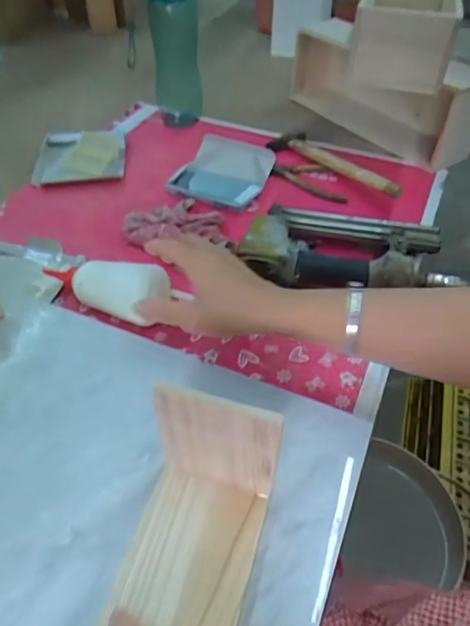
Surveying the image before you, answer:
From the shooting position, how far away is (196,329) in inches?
16.63

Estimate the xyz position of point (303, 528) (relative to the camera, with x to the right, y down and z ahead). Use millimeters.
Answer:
(52, 165, 364)

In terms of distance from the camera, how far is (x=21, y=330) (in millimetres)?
495

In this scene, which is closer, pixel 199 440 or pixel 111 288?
pixel 199 440

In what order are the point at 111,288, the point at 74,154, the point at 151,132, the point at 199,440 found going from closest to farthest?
the point at 199,440 → the point at 111,288 → the point at 74,154 → the point at 151,132

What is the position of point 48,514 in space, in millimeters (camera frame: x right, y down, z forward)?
(-143, 154, 364)

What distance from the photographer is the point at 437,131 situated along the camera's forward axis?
0.816 meters

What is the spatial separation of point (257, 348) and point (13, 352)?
24.4 centimetres

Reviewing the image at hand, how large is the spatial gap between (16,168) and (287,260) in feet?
2.163

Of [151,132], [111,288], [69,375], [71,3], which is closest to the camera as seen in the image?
[69,375]

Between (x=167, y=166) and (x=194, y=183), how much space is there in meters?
0.076

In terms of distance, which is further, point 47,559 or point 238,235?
point 238,235

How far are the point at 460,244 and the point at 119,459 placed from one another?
1691mm

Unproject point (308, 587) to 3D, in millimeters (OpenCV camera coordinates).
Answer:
(52, 194, 337)

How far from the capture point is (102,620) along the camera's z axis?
0.329 meters

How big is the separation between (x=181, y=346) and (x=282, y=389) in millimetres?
117

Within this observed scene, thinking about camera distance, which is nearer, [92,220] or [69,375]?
[69,375]

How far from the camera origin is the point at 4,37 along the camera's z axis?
123.2 cm

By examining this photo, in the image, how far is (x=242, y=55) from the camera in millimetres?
1166

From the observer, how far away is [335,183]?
711 mm

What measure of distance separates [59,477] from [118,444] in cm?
5.1

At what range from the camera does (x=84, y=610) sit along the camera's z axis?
33.2 cm

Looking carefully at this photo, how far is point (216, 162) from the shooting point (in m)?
0.732
